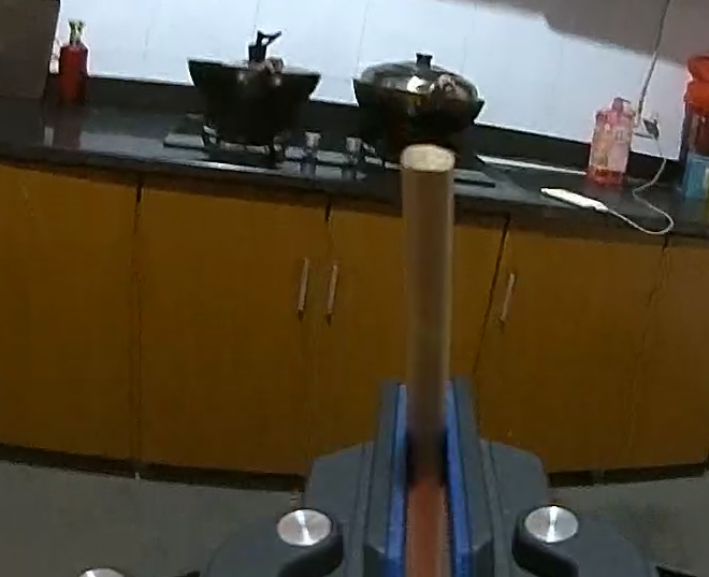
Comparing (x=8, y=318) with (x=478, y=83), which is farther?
(x=478, y=83)

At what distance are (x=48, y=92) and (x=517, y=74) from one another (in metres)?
1.33

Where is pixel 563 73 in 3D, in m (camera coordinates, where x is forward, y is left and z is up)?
(1.811, -0.613, 0.634)

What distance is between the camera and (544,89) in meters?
1.82

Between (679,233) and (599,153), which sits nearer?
(679,233)

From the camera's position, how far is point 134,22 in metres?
1.62

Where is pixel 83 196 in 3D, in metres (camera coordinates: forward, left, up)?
(1.208, 0.534, 0.171)

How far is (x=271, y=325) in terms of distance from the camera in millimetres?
1352

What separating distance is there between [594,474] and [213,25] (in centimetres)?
158.6

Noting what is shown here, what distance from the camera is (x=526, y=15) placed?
1.74m

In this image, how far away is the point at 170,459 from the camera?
1.44 metres

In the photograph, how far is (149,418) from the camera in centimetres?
139.4

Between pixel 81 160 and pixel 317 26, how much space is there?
0.80 m

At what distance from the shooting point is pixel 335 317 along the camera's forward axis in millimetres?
1363

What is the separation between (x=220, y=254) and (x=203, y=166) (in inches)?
6.99

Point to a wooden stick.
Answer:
(428, 311)

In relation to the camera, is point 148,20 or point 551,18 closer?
point 148,20

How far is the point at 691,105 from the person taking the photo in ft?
5.96
